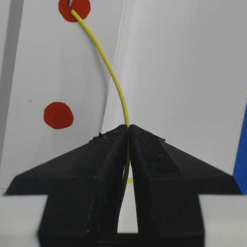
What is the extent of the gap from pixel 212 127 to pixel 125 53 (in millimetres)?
72

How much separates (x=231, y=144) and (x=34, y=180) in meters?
0.16

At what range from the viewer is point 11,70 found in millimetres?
197

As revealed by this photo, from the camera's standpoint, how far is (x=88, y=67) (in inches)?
7.05

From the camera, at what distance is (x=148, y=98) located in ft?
0.67

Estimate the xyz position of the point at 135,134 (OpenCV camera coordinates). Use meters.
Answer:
(0.005, 0.005, 0.138)

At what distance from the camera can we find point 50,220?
63mm

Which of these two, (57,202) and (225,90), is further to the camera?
(225,90)

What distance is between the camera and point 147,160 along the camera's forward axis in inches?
3.78

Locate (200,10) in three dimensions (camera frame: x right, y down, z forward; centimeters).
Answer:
(4.8, -7.0, 20.1)

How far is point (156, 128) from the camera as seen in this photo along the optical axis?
8.14 inches

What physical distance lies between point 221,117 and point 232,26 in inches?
2.27

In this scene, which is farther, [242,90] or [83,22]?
[242,90]

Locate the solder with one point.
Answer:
[114,77]

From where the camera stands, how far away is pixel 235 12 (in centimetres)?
20.3

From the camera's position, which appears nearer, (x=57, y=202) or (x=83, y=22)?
(x=57, y=202)

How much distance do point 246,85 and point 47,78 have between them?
0.404 feet

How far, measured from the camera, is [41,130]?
183mm
